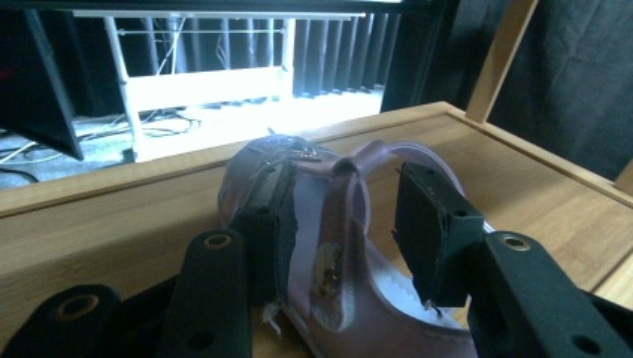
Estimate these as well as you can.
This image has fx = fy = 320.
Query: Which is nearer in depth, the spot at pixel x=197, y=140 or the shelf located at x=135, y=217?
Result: The shelf located at x=135, y=217 is closer.
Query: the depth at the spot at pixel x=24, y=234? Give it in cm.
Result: Looks like 16.1 cm.
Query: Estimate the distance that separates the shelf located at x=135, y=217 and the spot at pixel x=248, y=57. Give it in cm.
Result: I'd say 191.6 cm.
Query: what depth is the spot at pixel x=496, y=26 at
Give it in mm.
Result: Its depth is about 1223 mm.
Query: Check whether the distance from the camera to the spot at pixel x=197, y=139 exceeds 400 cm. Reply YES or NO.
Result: NO.
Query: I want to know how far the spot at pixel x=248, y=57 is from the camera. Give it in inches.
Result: It's roughly 75.5 in from the lens.
